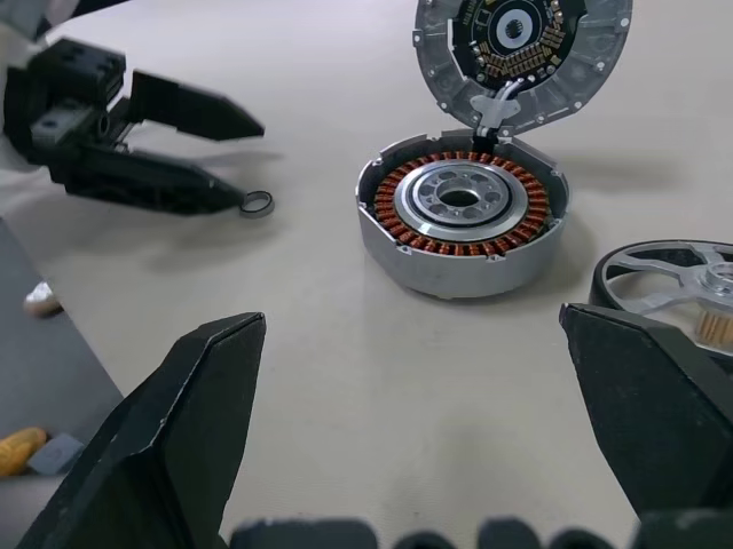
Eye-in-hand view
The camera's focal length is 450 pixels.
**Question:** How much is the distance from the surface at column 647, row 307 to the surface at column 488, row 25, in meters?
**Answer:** approximately 0.143 m

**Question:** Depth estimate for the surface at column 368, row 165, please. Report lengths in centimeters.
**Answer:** approximately 21.5 cm

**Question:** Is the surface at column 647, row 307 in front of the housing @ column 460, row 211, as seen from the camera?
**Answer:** yes

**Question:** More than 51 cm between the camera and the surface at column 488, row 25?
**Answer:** no

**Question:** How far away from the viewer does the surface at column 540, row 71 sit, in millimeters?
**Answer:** approximately 205 mm

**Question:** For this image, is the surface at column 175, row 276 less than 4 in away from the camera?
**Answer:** no

